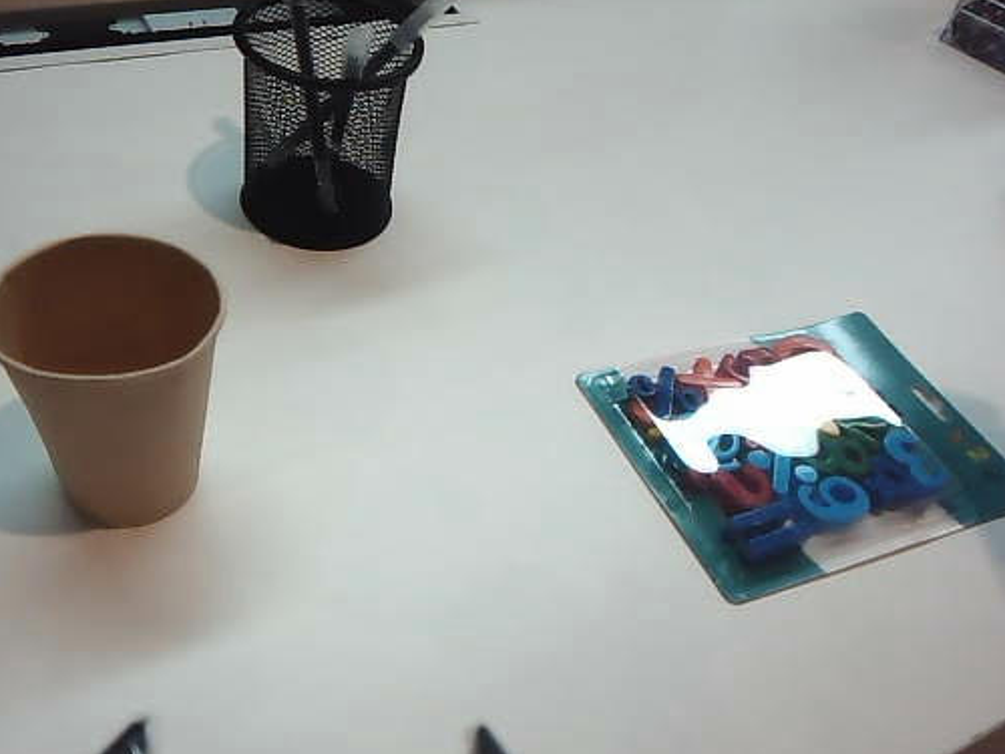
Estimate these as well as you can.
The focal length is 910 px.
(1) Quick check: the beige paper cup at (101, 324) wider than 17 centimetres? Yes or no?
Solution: no
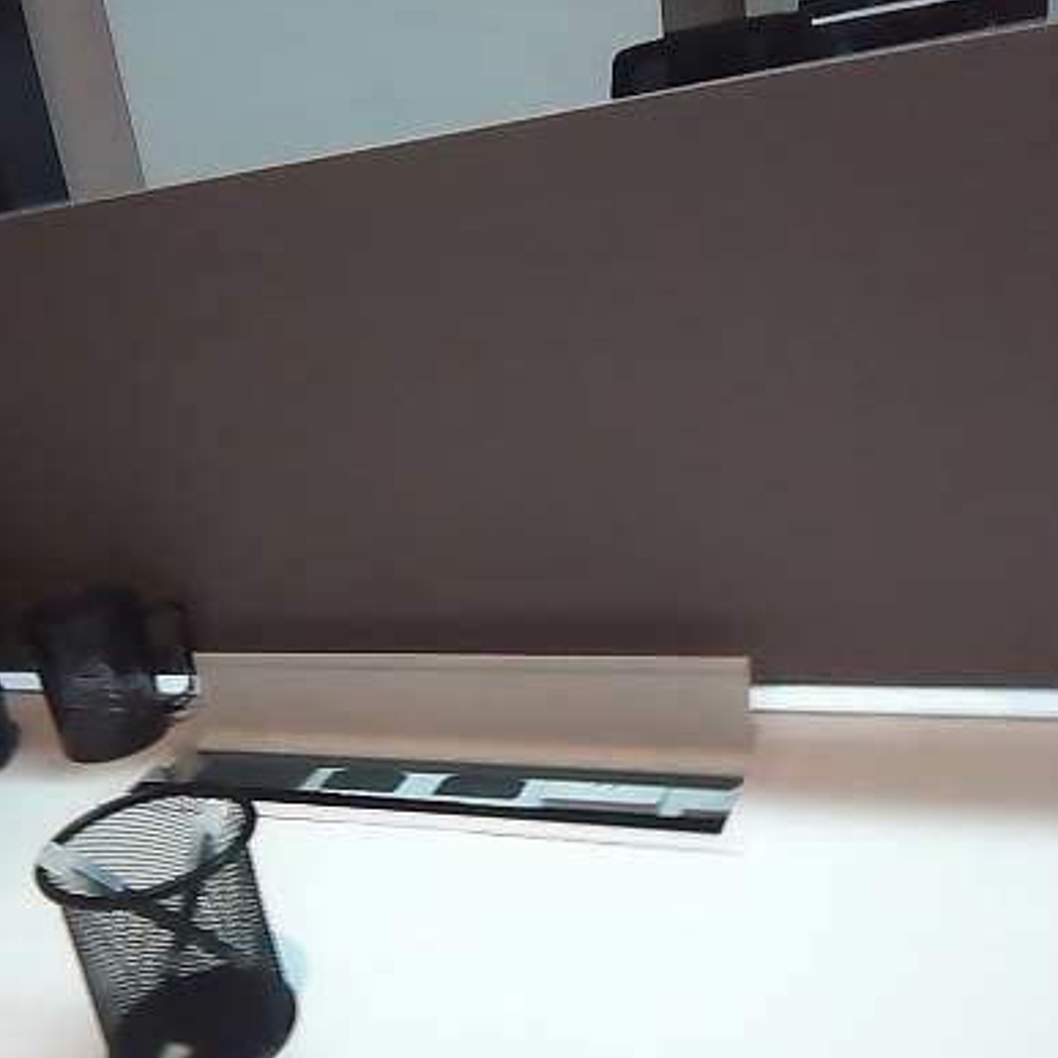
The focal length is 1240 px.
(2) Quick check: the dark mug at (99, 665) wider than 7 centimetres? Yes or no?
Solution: yes
